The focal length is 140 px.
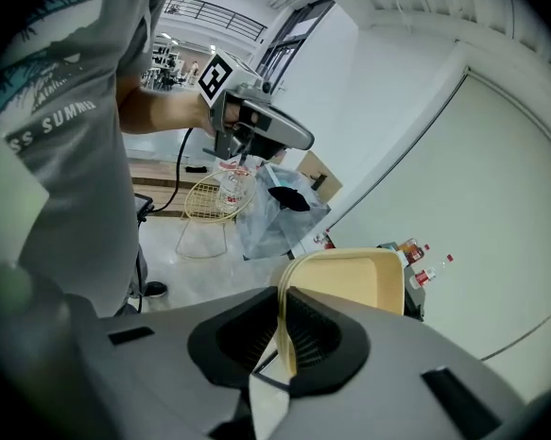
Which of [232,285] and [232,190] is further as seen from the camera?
[232,190]

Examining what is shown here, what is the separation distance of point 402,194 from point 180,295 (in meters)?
1.91

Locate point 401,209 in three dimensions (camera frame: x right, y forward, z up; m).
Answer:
(1.004, 0.911, 0.091)

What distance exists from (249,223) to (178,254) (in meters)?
0.70

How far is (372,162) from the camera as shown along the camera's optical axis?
907mm

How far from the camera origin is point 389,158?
866 millimetres

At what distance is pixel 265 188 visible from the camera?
1.09m

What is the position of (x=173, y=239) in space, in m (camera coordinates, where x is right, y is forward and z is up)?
(-0.939, 1.169, -0.175)

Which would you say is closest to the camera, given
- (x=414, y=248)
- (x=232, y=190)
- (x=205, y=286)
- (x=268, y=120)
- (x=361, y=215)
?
(x=268, y=120)

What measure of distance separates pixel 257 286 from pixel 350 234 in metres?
1.03

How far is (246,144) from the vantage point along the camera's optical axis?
0.22m

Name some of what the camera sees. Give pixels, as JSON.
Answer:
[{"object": "container", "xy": [359, 278]}]

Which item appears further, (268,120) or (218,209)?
(218,209)

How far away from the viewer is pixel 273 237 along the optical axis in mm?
1215

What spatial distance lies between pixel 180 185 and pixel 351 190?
170.8cm

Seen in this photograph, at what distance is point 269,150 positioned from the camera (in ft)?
0.75

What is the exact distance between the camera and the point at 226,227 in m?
1.56

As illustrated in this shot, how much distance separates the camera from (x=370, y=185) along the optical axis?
43.06 inches
